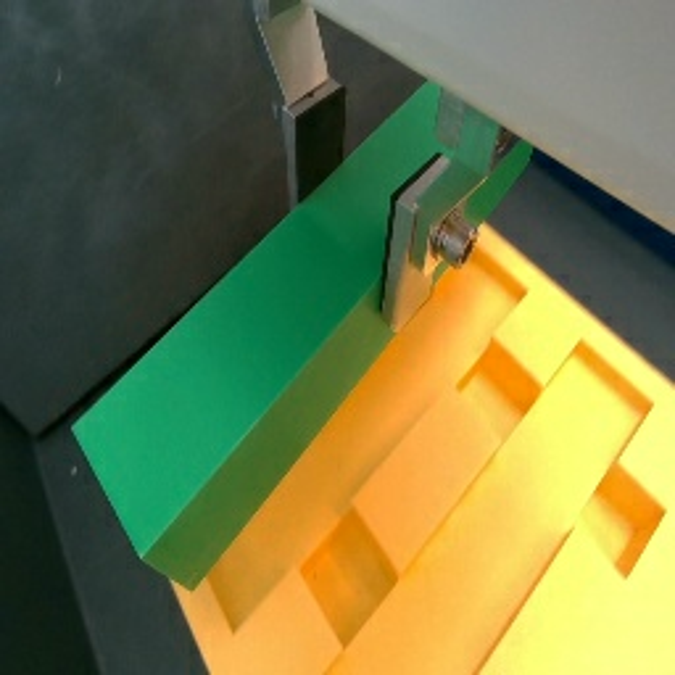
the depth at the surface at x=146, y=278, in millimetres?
Approx. 295 millimetres.
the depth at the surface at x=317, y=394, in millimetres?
Approx. 129 millimetres.
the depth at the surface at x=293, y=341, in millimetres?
Approx. 118 millimetres.
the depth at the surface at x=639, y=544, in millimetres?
Approx. 183 millimetres.
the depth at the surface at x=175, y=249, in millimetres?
Approx. 302 millimetres.
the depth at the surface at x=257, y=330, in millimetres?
Approx. 119 millimetres.
